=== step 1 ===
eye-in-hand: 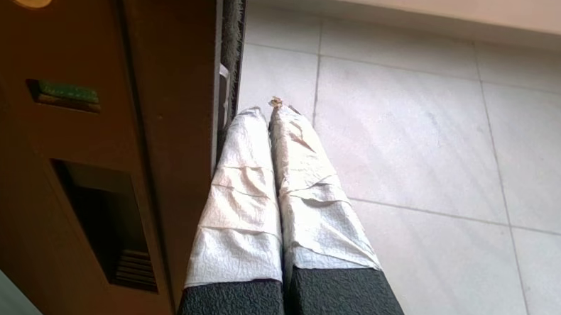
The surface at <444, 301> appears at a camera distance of 128 cm.
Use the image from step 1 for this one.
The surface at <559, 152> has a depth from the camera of 166 cm.
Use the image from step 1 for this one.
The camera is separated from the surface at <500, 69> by 185 cm.
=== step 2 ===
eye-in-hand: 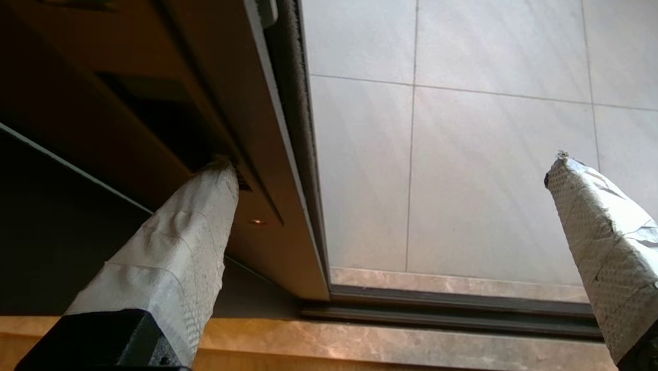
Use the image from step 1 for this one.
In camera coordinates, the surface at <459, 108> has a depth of 170 cm.
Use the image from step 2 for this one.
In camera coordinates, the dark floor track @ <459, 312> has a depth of 111 cm.
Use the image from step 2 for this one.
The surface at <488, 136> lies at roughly 129 cm from the camera.
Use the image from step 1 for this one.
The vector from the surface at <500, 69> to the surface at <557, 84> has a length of 21 cm.
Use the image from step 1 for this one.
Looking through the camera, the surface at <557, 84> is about 185 cm away.
